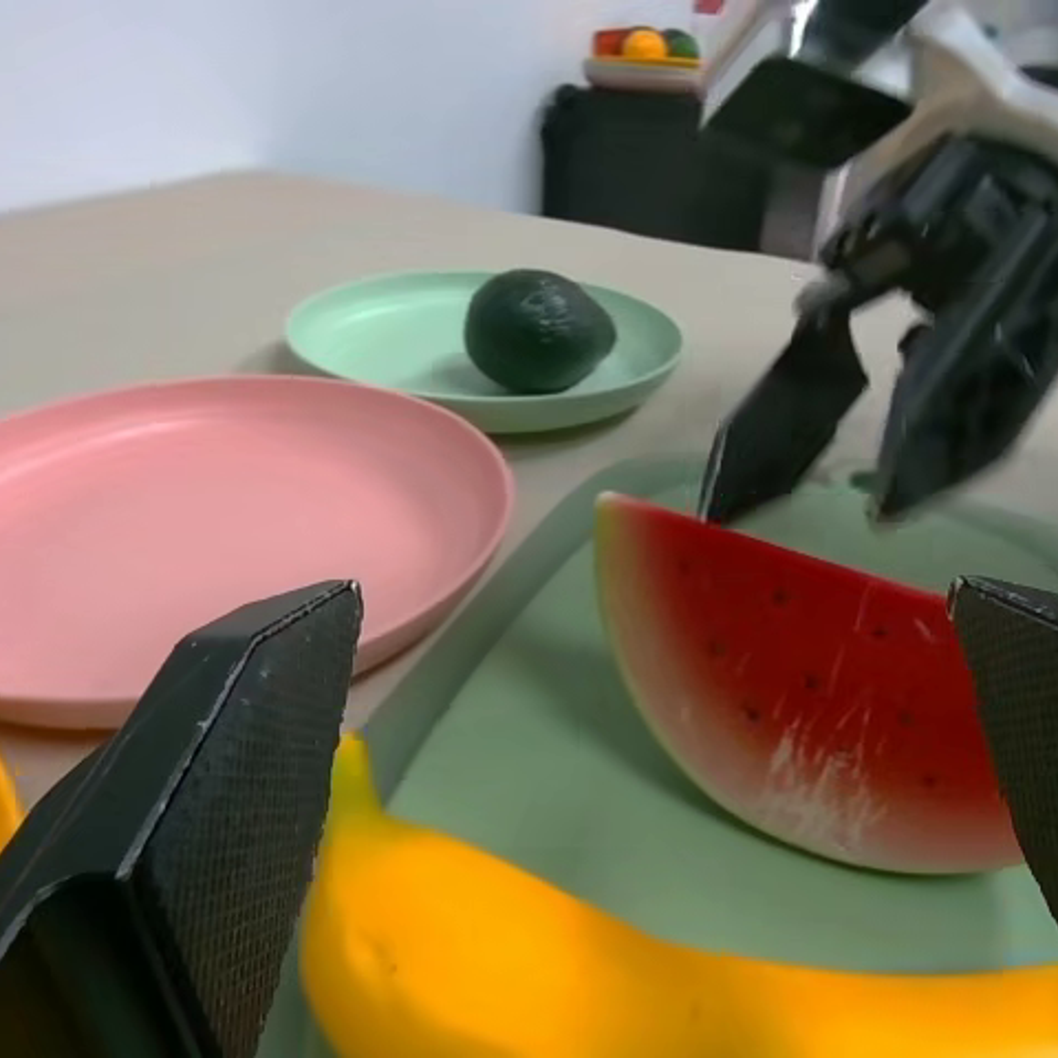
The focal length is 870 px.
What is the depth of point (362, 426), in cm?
34.6
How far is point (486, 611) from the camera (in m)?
0.258
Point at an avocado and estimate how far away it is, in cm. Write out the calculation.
Position in the image: (538, 331)
Edge pixels: (486, 283), (581, 378)
Apparent size = √((581 - 486)² + (378 - 283)²) = 134 px
Real size ≈ 6.0 cm
Distance = focal length × real size / apparent size = 870 × 6.0 / 134 = 39.0 cm
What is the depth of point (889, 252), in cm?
20.2
